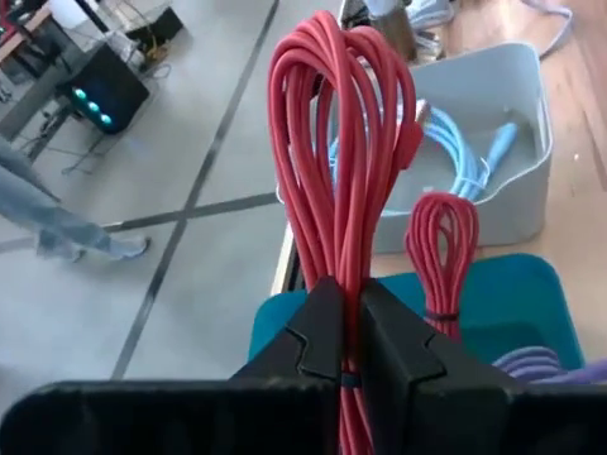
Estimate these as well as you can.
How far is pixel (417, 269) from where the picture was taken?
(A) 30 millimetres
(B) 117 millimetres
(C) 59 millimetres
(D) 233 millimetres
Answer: D
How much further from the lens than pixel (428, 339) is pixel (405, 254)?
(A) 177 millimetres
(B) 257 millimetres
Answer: B
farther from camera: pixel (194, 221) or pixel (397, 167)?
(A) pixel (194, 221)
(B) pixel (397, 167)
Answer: A
